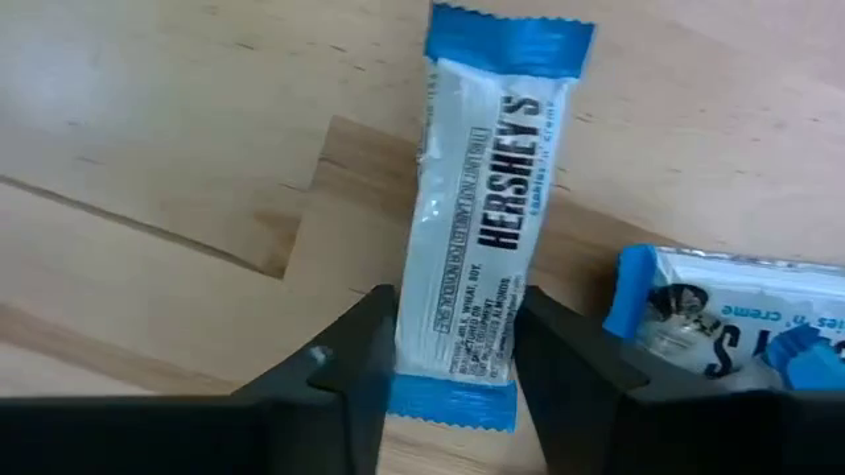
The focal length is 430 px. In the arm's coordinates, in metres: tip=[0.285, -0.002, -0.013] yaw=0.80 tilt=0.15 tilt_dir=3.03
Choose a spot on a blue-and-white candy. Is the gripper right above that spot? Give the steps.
Blue-and-white candy: pixel (478, 218)
Spot straight below the gripper: (461, 308)
Gap right in the picture: about 0.003 m
Gap up in the picture: about 0.027 m
Picture right, in the arm's axes = (cos(yaw), sin(yaw)) = (cos(0.80), sin(0.80)) = (0.697, 0.717)
Picture up, in the arm's axes = (-sin(yaw), cos(yaw)) = (-0.717, 0.697)
Move = gap right * picture right + gap up * picture up = 0.003 * (0.697, 0.717) + 0.027 * (-0.717, 0.697) = (-0.017, 0.021) m
Target = tip + move = (0.285, -0.002) + (-0.017, 0.021) = (0.268, 0.019) m
Length of the move = sqrt((-0.017)^2 + 0.021^2) = 0.027 m
Lined up (within 0.02 m)? 0.027 >= 0.02, so no
